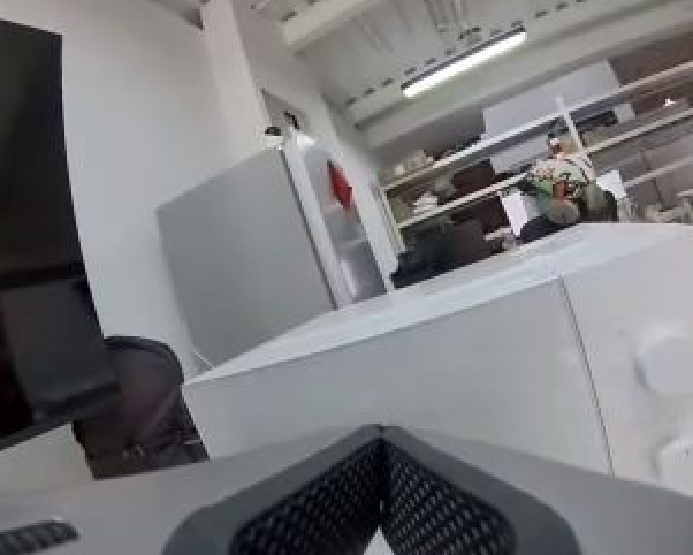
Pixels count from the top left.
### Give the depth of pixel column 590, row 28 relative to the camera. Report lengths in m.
2.67

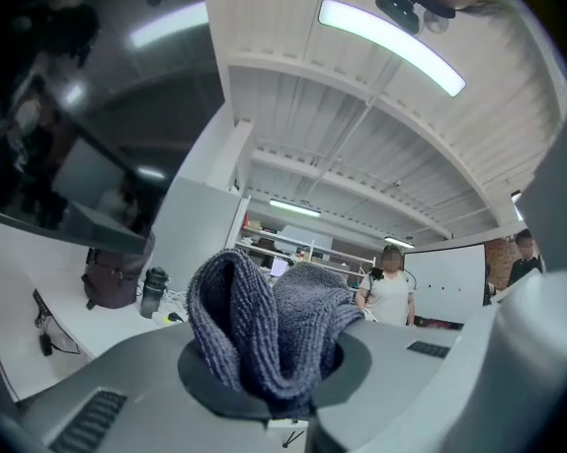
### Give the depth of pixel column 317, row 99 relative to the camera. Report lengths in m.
1.43

